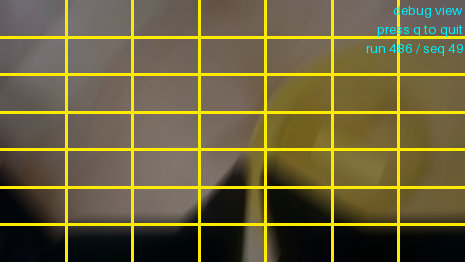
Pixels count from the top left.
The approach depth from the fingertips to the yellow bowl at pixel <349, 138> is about 3.8 cm.
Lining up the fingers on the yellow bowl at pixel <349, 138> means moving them 6.0 cm right and 0.3 cm up.
